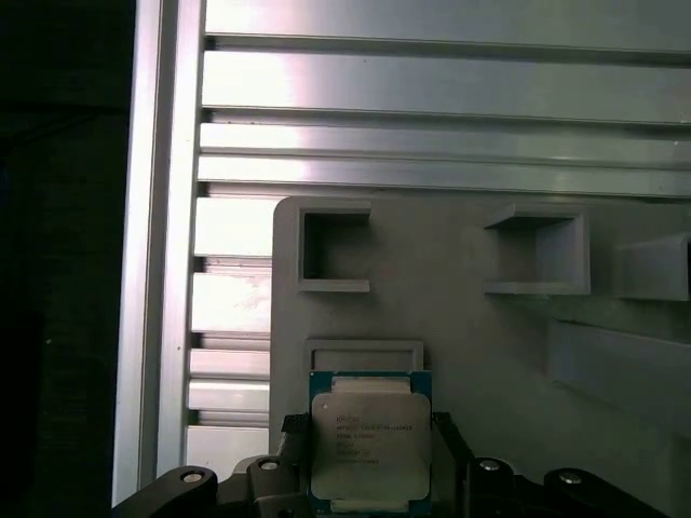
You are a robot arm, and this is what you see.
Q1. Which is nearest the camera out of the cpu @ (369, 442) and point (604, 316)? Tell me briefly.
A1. Closer: the cpu @ (369, 442)

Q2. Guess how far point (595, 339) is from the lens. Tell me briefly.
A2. Maybe 18.1cm.

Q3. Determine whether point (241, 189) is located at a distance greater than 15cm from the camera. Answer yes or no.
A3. yes

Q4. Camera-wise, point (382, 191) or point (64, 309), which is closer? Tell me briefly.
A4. Point (382, 191) is closer to the camera.

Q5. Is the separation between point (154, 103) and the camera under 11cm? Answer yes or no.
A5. no

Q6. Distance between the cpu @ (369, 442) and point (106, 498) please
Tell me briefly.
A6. It's about 116.8cm.

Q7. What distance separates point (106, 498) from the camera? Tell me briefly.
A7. Depth: 102.5cm.

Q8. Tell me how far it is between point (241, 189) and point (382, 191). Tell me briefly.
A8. About 7.5cm apart.

